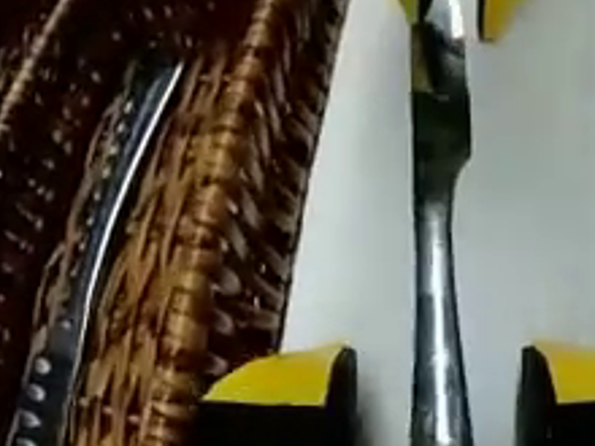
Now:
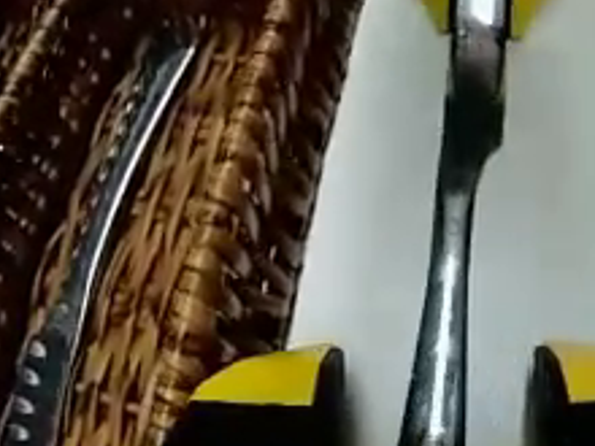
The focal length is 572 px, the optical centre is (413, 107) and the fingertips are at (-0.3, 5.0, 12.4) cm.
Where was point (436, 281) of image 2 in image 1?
[424, 293]
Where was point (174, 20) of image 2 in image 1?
[161, 40]
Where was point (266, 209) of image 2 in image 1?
[253, 227]
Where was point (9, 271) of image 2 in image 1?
[11, 291]
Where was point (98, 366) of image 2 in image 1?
[100, 380]
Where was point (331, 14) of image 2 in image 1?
[311, 34]
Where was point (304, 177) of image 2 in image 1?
[289, 193]
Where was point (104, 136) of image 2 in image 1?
[97, 157]
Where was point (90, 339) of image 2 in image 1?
[91, 355]
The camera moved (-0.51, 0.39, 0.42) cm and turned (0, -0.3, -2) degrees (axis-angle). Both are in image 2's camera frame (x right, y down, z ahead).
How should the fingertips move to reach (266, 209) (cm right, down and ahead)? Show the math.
Match in image 1: (253, 227)
Lens distortion: too large to triangulate
Depth ≈ 13.0 cm
Right of the camera ≈ -3.5 cm
Down from the camera ≈ 2.4 cm
From the fingertips = (right, down, depth) − fingertips = (-3.5, 2.4, 13.0) − (-0.3, 5.0, 12.4) = (-3.2, -2.6, 0.6) cm
Is that point where the fingertips would close? no
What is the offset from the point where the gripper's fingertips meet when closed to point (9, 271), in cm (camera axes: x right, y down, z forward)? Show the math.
Match in image 1: (11, 291)
Lens distortion: too large to triangulate
Depth ≈ 13.4 cm
Right of the camera ≈ -12.1 cm
Down from the camera ≈ 4.9 cm
From the fingertips = (right, down, depth) − fingertips = (-12.1, 4.9, 13.4) − (-0.3, 5.0, 12.4) = (-11.8, -0.1, 1.0) cm
Is that point where the fingertips would close? no
